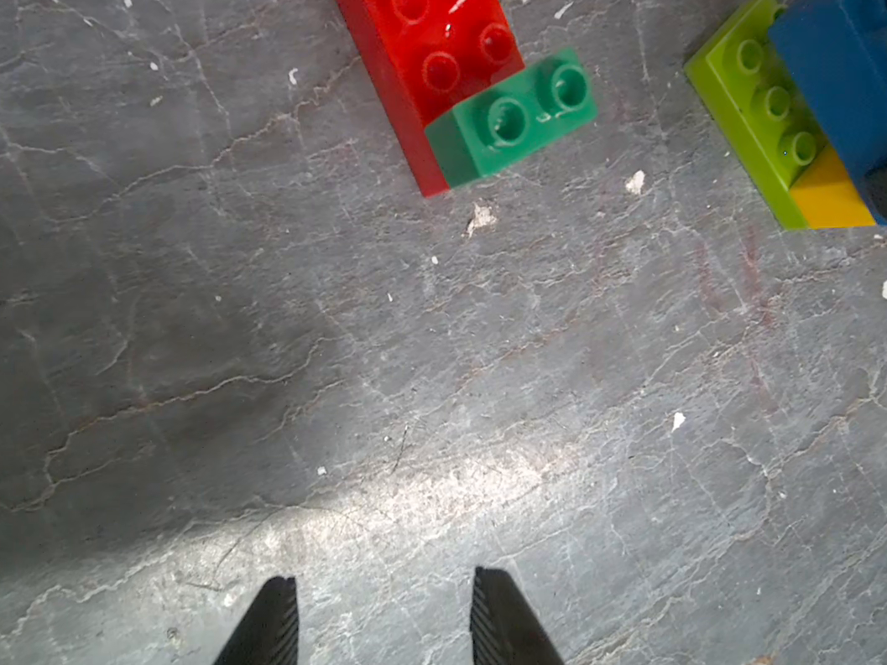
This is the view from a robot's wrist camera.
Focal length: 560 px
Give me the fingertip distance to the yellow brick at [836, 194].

My estimate: 16.8 cm.

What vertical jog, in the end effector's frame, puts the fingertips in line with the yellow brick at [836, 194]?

Go 3.9 cm up.

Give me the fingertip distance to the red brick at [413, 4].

My estimate: 11.9 cm.

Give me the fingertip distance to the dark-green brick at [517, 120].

My estimate: 9.1 cm.

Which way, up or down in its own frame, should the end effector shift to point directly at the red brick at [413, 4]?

It's up in the gripper's frame.

